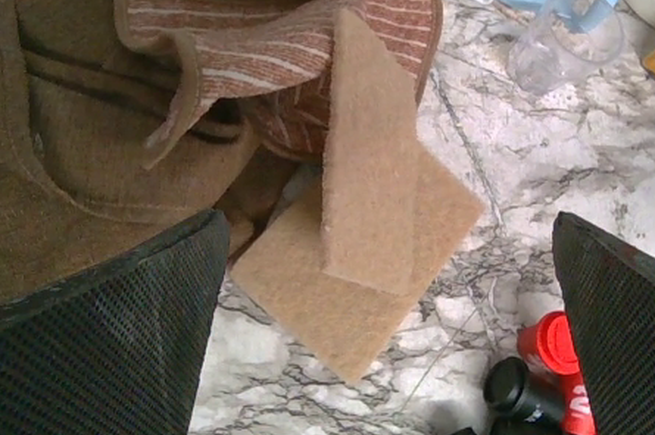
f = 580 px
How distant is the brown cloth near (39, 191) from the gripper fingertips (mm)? 208 millimeters
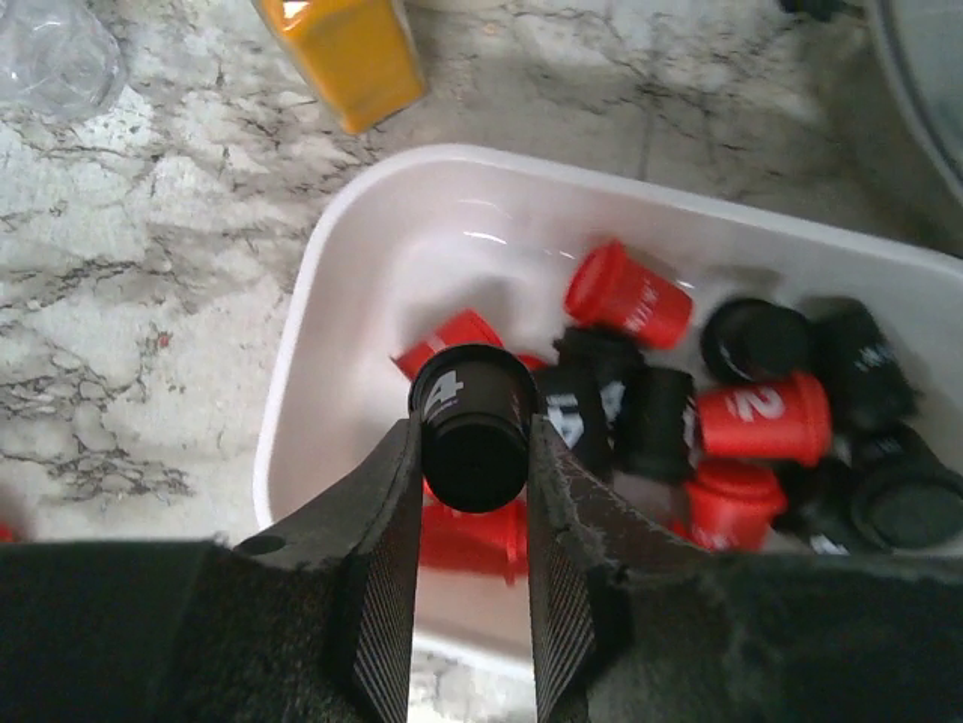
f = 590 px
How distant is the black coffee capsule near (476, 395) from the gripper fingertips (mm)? 16 millimeters
